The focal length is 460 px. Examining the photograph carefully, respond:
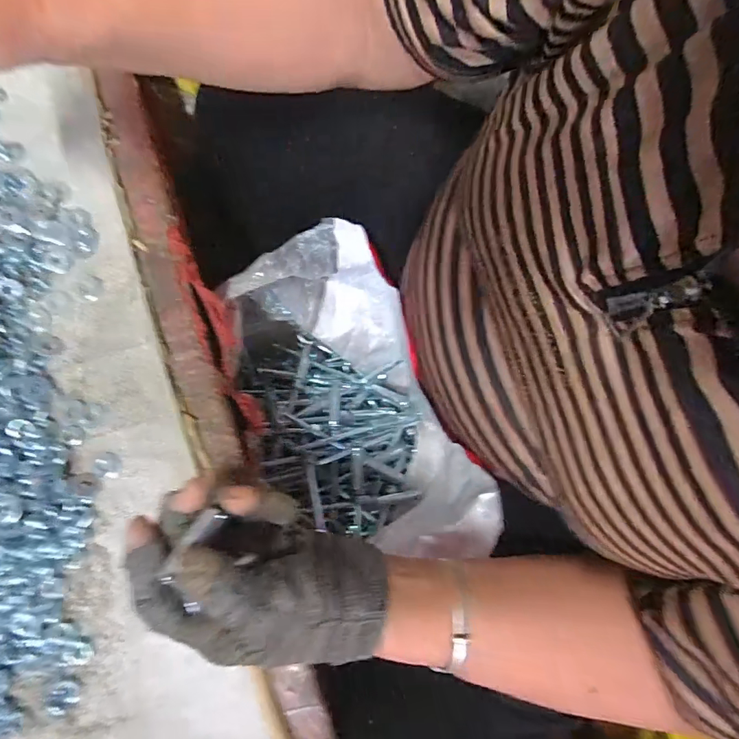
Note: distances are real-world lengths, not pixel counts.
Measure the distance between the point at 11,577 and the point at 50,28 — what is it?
0.312 metres

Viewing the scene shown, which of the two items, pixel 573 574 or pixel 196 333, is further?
pixel 196 333

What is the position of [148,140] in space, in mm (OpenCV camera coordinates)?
(-189, -194, 381)

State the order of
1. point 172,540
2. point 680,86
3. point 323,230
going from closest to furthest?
1. point 680,86
2. point 172,540
3. point 323,230

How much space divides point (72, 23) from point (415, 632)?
1.172 feet

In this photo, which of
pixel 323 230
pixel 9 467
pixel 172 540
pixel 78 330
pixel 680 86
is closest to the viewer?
pixel 680 86

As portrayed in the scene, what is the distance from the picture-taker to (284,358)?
570 mm

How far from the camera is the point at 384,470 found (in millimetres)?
478

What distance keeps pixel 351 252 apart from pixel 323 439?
186 mm

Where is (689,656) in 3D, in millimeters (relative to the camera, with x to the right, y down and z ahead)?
(163, 149, 247)

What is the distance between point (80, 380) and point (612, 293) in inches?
13.56

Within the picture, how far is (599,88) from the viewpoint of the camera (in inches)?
8.42

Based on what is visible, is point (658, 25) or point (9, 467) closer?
point (658, 25)

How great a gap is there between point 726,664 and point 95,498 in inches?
14.56

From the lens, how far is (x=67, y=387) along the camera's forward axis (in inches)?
12.54

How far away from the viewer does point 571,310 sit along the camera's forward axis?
0.243 metres

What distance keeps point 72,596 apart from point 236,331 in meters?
0.238

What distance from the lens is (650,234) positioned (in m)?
0.206

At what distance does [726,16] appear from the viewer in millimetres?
168

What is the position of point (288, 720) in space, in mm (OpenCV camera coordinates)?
(-53, 227, 283)

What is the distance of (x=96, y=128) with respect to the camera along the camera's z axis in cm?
36.3

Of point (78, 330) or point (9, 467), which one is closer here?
point (9, 467)

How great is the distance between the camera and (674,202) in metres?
0.194
